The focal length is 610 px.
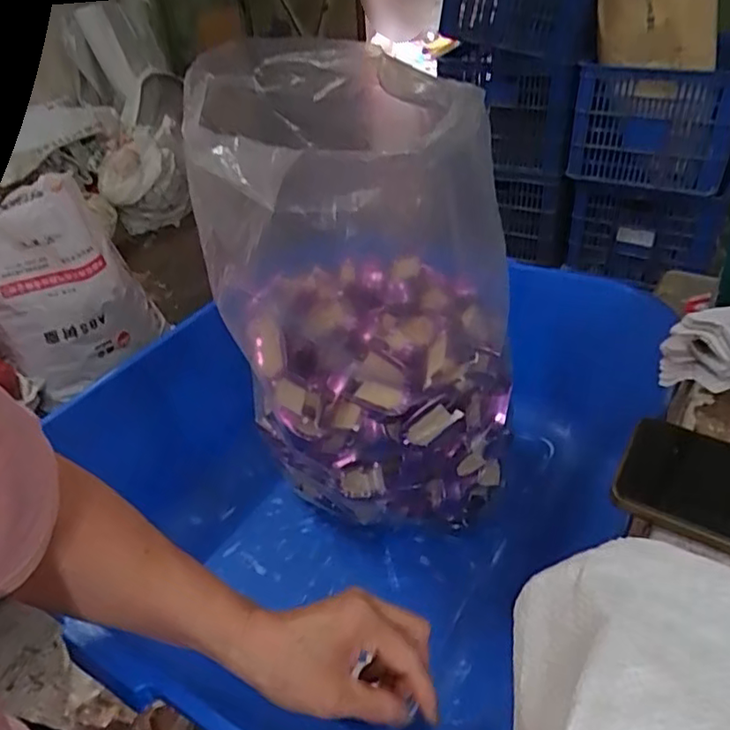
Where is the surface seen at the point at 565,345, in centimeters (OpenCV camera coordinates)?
(26.1, -2.6, 79.7)

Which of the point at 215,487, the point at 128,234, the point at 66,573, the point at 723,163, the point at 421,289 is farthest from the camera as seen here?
the point at 128,234

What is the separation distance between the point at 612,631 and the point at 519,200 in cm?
184.2

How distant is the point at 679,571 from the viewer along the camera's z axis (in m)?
0.306

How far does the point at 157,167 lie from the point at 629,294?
2.057 meters

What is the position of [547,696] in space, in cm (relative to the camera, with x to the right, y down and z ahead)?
(8.7, 15.9, 29.4)

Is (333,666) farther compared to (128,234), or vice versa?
(128,234)

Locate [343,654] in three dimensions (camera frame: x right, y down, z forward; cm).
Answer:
(-1.2, 16.6, 35.1)

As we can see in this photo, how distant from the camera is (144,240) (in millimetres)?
2275

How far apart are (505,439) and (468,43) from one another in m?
1.461

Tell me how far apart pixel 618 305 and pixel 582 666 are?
0.532 metres

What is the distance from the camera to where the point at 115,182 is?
2.177 metres

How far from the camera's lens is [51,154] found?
7.809 feet

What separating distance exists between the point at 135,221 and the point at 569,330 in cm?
191.6

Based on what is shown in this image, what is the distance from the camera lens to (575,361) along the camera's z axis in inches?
31.66

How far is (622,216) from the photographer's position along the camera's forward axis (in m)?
1.906

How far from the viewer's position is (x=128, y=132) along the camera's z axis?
2.391m

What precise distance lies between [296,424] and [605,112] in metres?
1.610

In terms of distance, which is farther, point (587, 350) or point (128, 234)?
point (128, 234)

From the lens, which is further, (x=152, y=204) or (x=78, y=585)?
(x=152, y=204)

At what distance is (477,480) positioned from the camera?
586 mm

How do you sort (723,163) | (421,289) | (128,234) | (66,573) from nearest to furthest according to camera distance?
(66,573) < (421,289) < (723,163) < (128,234)

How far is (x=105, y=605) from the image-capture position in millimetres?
356
